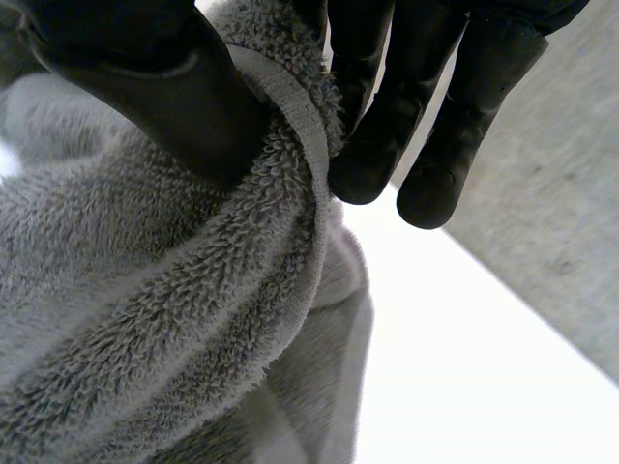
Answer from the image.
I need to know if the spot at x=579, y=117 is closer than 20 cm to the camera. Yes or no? No
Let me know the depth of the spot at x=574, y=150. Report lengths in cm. I'd estimate 49.5 cm.
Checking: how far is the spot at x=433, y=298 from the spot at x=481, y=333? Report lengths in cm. approx 6.3 cm
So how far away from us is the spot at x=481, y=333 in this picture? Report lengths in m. Looks like 0.408 m.
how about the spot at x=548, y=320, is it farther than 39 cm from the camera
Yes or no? Yes
